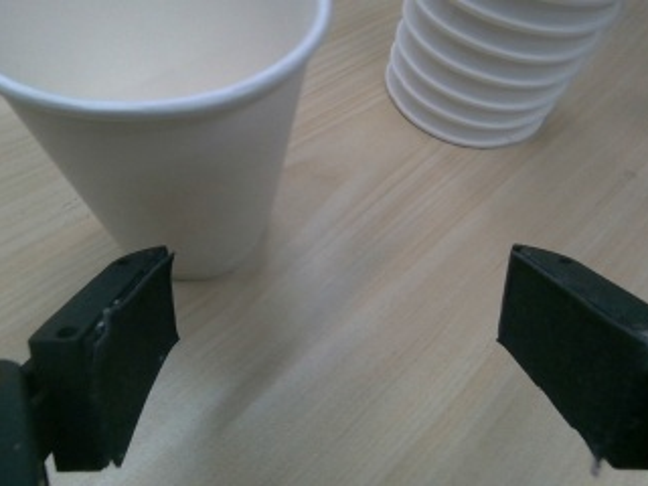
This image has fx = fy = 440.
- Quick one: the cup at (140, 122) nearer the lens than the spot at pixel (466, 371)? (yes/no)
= Yes.
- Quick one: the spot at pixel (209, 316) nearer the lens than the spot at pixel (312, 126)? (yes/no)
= Yes.
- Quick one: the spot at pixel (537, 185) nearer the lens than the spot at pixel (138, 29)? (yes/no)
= No.
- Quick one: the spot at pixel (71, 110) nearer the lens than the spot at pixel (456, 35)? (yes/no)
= Yes.
